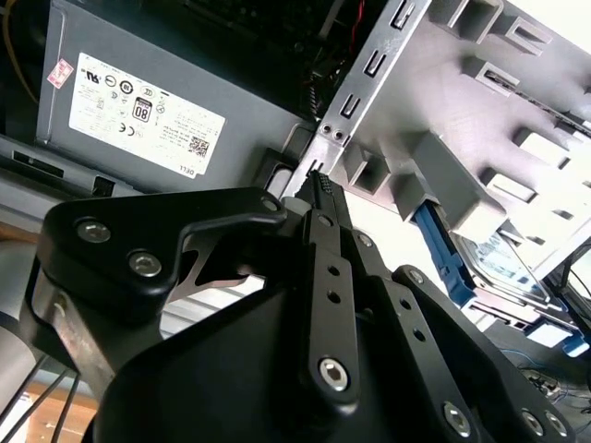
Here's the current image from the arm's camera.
<question>How far is point <351, 375> to the disk @ <503, 263>, in meters? Digits only.</question>
<answer>0.295</answer>
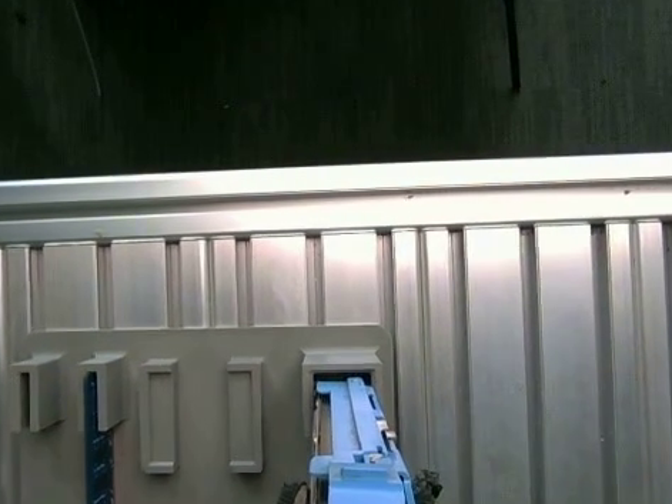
<question>How far is the plate @ <203, 359> to point <223, 477>, in meters? Digits only.</question>
<answer>0.065</answer>
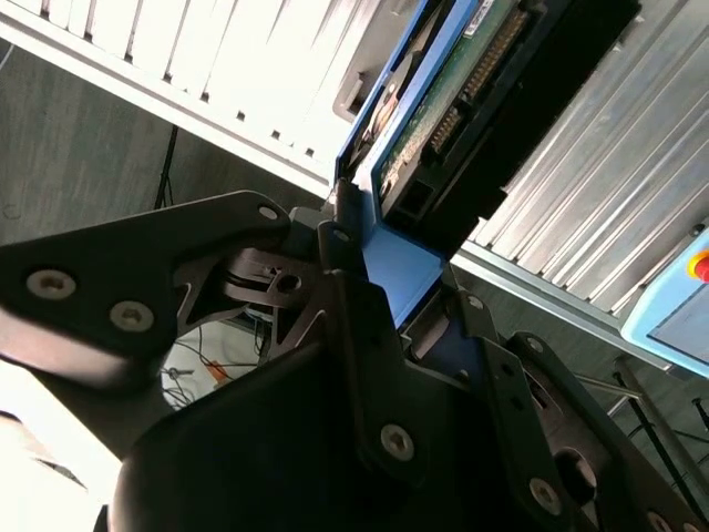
<question>How far is the disk @ <443, 100> to point <620, 403>, in meters? Digits only.</question>
<answer>1.886</answer>
